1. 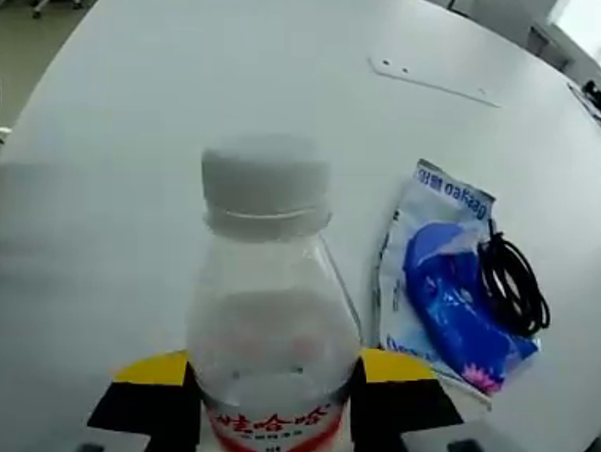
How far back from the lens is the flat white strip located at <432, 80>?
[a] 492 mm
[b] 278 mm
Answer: a
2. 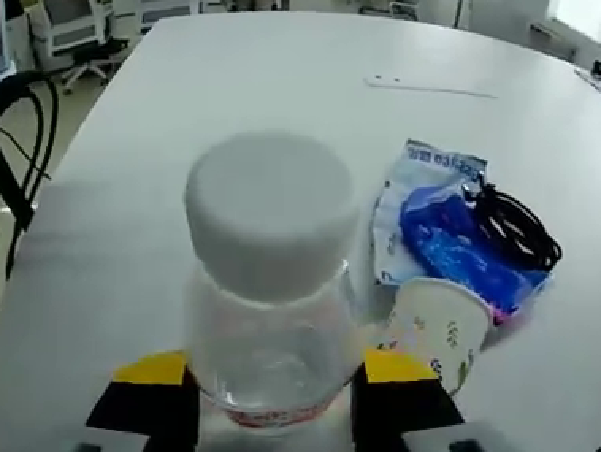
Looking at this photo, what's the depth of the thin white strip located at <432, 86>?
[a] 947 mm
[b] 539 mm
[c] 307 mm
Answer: b
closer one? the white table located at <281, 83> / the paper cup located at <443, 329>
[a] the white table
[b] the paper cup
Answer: b
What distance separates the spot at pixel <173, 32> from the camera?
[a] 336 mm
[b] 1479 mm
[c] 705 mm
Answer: c
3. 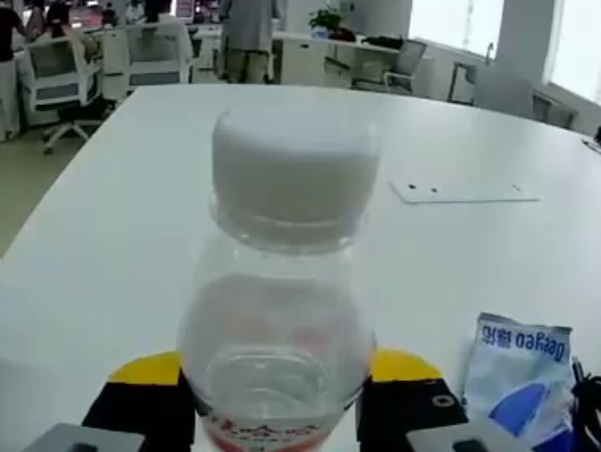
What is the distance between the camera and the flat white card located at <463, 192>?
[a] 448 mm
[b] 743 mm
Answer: a
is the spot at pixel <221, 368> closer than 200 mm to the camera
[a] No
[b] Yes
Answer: b
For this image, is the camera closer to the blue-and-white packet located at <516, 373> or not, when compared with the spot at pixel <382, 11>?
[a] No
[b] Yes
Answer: b
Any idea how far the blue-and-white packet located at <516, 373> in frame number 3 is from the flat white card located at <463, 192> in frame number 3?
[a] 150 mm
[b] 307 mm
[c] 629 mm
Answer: b
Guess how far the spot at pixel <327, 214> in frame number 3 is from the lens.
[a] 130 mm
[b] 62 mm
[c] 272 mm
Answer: b
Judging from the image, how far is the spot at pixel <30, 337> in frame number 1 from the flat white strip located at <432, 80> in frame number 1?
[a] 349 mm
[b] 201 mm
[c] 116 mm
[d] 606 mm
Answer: d
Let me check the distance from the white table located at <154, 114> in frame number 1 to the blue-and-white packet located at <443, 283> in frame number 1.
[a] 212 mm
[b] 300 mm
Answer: b
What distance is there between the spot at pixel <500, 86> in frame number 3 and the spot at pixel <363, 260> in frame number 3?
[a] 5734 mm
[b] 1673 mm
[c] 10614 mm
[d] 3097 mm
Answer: b
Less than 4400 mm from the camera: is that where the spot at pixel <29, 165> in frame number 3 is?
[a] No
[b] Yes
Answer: b
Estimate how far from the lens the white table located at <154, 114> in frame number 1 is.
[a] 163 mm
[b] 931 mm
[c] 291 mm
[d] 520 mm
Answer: c
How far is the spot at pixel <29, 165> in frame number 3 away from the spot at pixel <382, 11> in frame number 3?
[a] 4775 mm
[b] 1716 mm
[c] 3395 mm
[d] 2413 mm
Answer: a
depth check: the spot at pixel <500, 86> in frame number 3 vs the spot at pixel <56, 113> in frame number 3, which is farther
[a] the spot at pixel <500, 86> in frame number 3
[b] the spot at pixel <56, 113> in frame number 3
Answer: b
